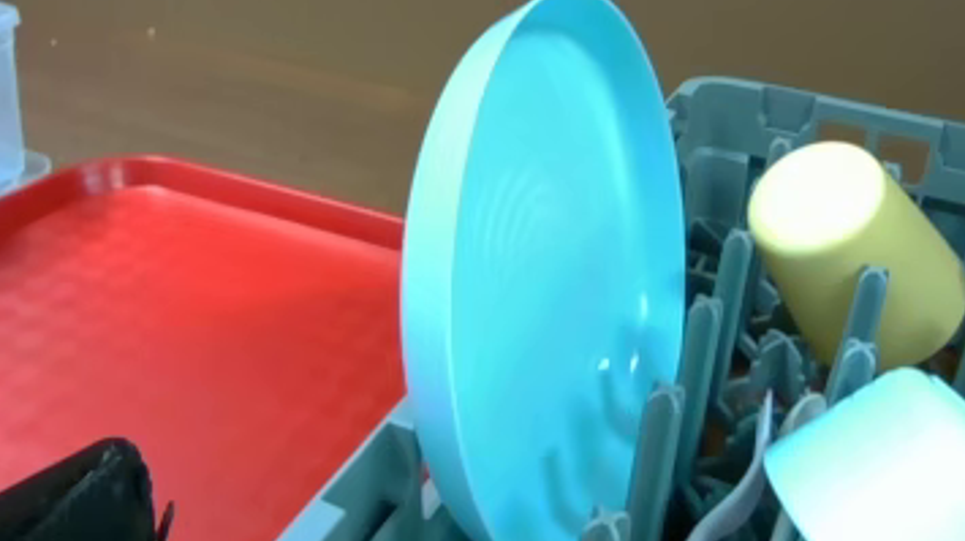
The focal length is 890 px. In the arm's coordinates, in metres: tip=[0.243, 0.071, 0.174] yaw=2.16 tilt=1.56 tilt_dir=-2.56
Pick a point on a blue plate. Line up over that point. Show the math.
Blue plate: at (542, 259)
Going straight down, the gripper lands: below the image
Offset right in the image ≈ -0.003 m
Offset up in the image ≈ 0.188 m
Image right, in the arm's axes = (cos(yaw), sin(yaw)) = (cos(2.16), sin(2.16)) = (-0.556, 0.831)
Image up, in the arm's axes = (-sin(yaw), cos(yaw)) = (-0.831, -0.556)
Move = offset right × image right + offset up × image up = -0.003 × (-0.556, 0.831) + 0.188 × (-0.831, -0.556) = (-0.155, -0.107) m
New position = tip + move = (0.243, 0.071) + (-0.155, -0.107) = (0.088, -0.036) m
Length of the move = √((-0.155)² + (-0.107)²) = 0.188 m
Already lined up (within 0.02 m)? 0.188 ≥ 0.02, so no
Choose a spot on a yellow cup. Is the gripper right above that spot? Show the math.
Yellow cup: at (838, 221)
Going straight down, the gripper lands: below the image
Offset right in the image ≈ 0.108 m
Offset up in the image ≈ 0.220 m
Image right, in the arm's axes = (cos(yaw), sin(yaw)) = (cos(2.16), sin(2.16)) = (-0.556, 0.831)
Image up, in the arm's axes = (-sin(yaw), cos(yaw)) = (-0.831, -0.556)
Move = offset right × image right + offset up × image up = 0.108 × (-0.556, 0.831) + 0.220 × (-0.831, -0.556) = (-0.243, -0.033) m
New position = tip + move = (0.243, 0.071) + (-0.243, -0.033) = (0.000, 0.038) m
Length of the move = √((-0.243)² + (-0.033)²) = 0.245 m
Lined up (within 0.02 m)? 0.245 ≥ 0.02, so no
